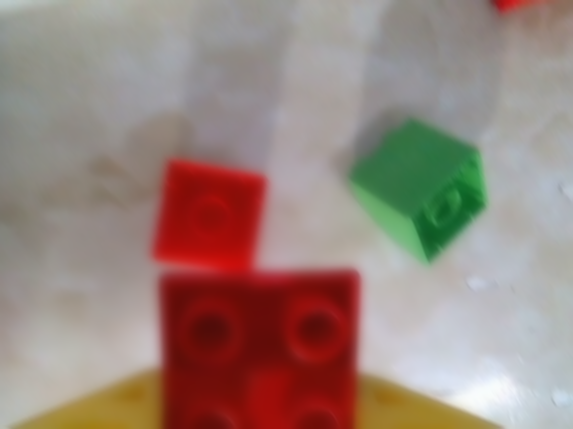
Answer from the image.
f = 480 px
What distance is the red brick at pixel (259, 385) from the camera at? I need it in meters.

0.077

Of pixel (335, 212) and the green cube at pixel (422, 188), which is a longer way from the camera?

pixel (335, 212)

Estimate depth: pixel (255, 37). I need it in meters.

0.175

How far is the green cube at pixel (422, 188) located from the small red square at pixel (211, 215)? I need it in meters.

0.066

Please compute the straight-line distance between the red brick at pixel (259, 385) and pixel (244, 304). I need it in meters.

0.014

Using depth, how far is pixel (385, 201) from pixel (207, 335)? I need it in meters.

0.093

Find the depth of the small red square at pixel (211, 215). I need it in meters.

0.150

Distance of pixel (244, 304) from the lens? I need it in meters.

0.077

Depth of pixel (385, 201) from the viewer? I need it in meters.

0.154

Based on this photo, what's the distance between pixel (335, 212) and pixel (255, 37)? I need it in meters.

0.070

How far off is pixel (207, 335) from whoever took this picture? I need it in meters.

0.076

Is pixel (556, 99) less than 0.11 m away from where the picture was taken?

No

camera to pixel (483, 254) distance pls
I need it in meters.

0.184

